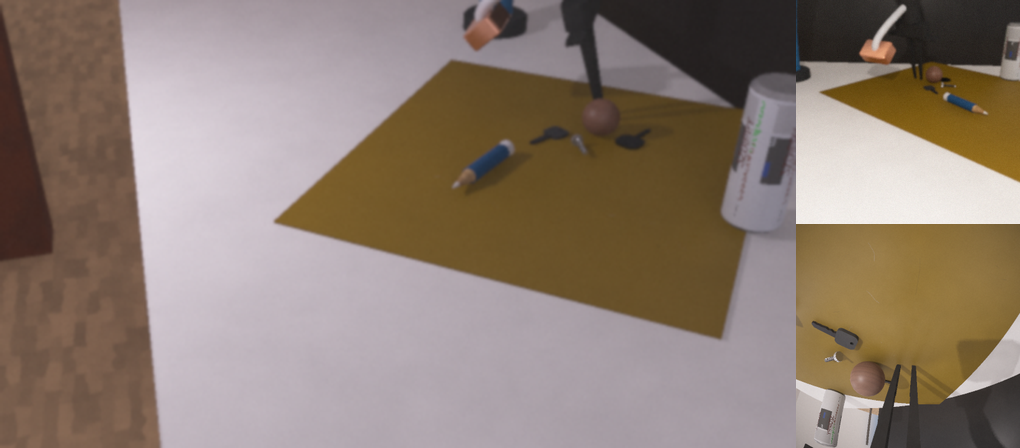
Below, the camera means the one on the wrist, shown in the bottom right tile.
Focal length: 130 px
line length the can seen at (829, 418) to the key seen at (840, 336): 219 mm
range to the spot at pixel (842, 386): 225 mm
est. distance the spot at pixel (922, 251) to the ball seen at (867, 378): 115 mm
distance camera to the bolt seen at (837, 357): 130 mm
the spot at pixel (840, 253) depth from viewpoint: 63 mm
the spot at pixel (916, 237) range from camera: 57 mm
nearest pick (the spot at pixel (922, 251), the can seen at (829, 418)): the spot at pixel (922, 251)
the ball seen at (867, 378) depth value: 118 mm
